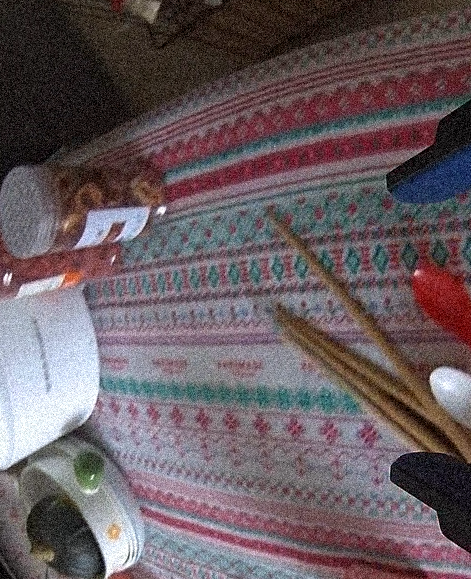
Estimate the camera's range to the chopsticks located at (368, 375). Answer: 0.261 m
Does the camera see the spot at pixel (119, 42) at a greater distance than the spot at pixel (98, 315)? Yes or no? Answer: Yes
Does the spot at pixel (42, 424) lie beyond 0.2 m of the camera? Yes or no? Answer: Yes
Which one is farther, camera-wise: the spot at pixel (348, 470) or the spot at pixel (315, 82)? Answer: The spot at pixel (348, 470)
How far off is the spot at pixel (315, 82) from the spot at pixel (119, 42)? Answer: 0.663 m
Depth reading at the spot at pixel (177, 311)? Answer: 0.351 m
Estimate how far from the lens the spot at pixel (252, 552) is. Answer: 0.353 m
